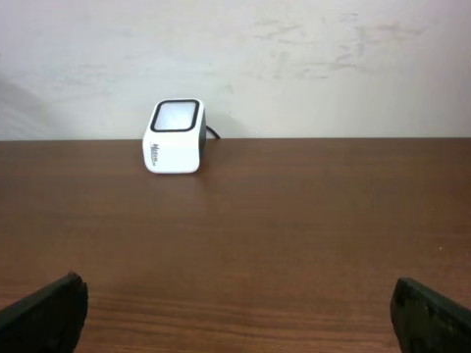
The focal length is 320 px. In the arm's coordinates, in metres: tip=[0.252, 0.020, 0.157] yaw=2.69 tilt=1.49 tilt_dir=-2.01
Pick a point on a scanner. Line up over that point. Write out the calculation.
Scanner: at (174, 135)
Spot straight below the gripper: below the picture
Gap right in the picture ≈ -0.109 m
Gap up in the picture ≈ 0.396 m
Picture right, in the arm's axes = (cos(yaw), sin(yaw)) = (cos(2.69), sin(2.69)) = (-0.900, 0.436)
Picture up, in the arm's axes = (-sin(yaw), cos(yaw)) = (-0.436, -0.900)
Move = gap right × picture right + gap up × picture up = -0.109 × (-0.900, 0.436) + 0.396 × (-0.436, -0.900) = (-0.075, -0.404) m
New position = tip + move = (0.252, 0.020) + (-0.075, -0.404) = (0.177, -0.384) m
Length of the move = √((-0.075)² + (-0.404)²) = 0.411 m
Lined up before moving (within 0.02 m)? 0.411 ≥ 0.02, so no
